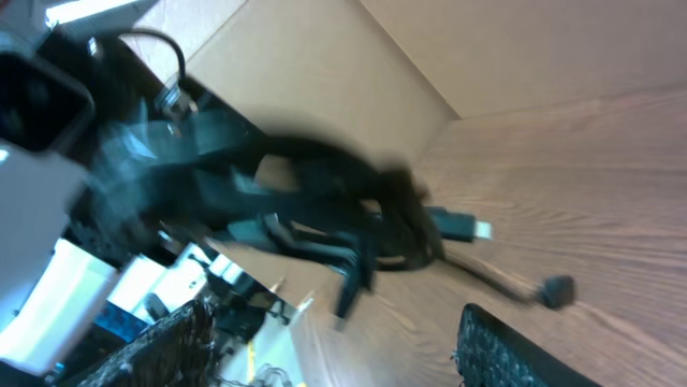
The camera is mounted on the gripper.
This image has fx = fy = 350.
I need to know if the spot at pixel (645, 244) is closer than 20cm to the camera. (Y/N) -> N
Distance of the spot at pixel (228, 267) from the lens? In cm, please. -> 148.6cm
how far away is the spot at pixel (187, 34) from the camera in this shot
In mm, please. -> 888mm
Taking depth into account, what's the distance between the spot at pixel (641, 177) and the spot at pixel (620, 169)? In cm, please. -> 3.7cm
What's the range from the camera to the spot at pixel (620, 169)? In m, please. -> 0.505m
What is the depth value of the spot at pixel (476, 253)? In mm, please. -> 622mm
